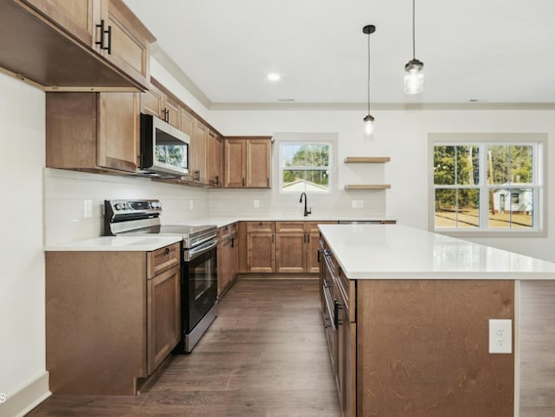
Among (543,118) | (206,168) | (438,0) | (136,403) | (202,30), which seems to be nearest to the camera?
(136,403)

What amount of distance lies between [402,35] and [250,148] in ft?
8.38

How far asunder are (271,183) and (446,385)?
4.10 m

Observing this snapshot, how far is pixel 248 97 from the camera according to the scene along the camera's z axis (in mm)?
4706

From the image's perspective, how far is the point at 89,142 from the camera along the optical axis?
1.84 meters

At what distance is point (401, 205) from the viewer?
4.97 meters

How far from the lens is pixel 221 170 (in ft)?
15.2

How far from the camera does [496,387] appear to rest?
3.69ft

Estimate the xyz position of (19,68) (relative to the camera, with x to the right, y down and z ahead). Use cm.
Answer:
(-130, -71, 156)

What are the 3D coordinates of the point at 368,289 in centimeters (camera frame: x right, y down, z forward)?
(35, 31, 116)

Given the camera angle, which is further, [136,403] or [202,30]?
[202,30]

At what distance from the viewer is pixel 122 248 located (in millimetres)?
1834

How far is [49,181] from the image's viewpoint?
1856 millimetres

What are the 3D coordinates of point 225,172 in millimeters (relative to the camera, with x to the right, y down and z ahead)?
(-800, -562, 4696)

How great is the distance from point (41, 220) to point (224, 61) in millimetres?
2567

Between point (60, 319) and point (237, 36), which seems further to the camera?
point (237, 36)

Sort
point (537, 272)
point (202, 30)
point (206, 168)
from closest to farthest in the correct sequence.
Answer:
point (537, 272)
point (202, 30)
point (206, 168)

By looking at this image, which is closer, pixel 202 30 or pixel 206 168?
pixel 202 30

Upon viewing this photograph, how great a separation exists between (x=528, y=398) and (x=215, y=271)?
2.49m

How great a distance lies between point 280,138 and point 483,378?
4.37 metres

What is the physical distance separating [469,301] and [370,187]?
3.76 meters

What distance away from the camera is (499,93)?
4392 mm

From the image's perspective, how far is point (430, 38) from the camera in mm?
2923
